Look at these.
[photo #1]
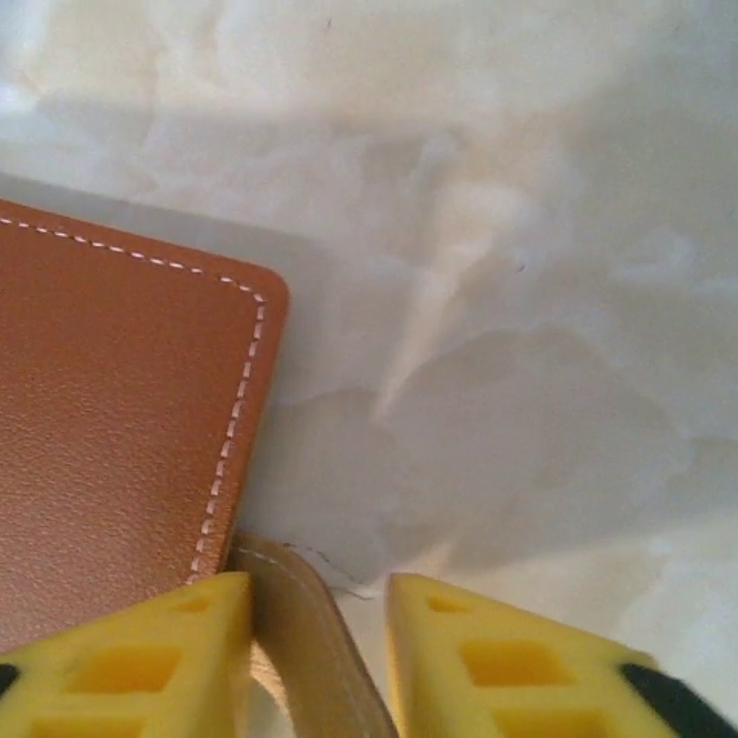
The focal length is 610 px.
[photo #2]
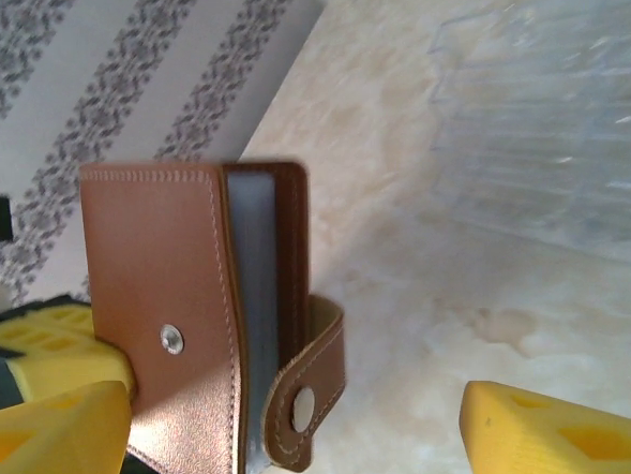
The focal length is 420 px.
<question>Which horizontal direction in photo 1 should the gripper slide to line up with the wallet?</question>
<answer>left</answer>
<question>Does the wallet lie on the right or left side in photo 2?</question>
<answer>left</answer>
